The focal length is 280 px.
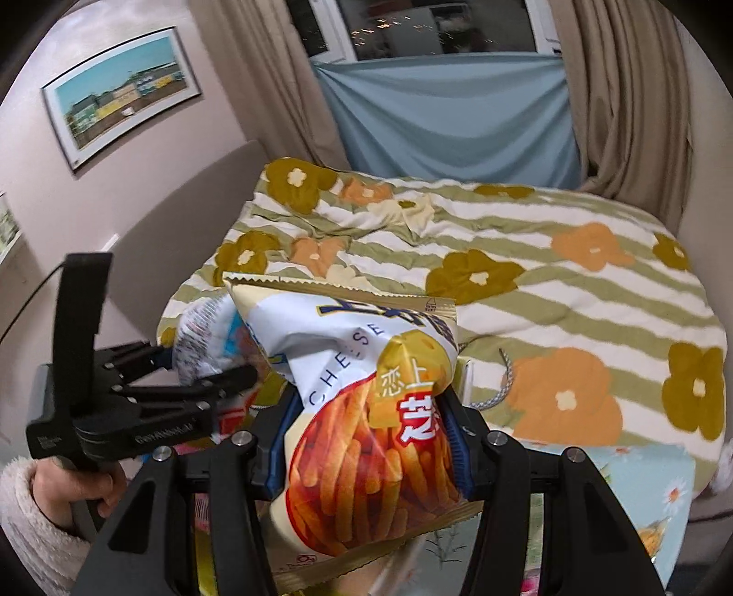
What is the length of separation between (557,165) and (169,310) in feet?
5.922

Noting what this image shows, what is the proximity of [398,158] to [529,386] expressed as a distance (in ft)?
4.228

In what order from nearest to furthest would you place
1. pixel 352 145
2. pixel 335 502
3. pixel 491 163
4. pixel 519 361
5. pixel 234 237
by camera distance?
pixel 335 502
pixel 519 361
pixel 234 237
pixel 491 163
pixel 352 145

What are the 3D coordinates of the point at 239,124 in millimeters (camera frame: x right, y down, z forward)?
(-690, -1014, 1161)

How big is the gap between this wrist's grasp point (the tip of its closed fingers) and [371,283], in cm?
64.7

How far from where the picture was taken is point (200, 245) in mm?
1054

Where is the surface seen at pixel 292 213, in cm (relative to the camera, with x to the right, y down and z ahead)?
(-29.8, -38.9, 104.1)

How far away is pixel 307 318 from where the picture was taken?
9.3 cm

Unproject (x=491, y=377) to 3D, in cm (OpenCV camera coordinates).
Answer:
(24.9, 13.0, 51.5)

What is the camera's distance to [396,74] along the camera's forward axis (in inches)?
37.52

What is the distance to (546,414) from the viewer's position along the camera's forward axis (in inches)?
16.50

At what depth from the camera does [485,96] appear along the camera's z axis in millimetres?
907

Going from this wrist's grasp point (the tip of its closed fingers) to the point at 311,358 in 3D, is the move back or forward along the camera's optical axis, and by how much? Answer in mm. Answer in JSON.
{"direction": "back", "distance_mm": 34}

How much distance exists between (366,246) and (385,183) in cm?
39.8

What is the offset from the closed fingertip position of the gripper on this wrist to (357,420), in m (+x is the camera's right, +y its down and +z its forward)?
(-0.004, -0.005, -0.050)

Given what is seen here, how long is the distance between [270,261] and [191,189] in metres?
0.594

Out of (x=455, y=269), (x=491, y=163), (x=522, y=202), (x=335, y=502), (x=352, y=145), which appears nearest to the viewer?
(x=335, y=502)

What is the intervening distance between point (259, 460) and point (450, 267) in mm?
734

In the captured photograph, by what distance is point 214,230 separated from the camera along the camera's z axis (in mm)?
1102

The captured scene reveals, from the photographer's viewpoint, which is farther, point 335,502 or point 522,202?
point 522,202

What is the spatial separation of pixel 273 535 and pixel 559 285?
73.0 cm

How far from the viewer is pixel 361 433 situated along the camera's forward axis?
77 mm

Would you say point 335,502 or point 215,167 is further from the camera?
point 215,167

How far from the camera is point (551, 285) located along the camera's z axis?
22.88 inches

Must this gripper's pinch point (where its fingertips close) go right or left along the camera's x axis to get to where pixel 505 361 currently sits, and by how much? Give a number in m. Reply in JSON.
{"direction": "right", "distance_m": 0.284}

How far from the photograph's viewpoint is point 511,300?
0.588 meters

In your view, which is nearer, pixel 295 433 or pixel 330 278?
pixel 295 433
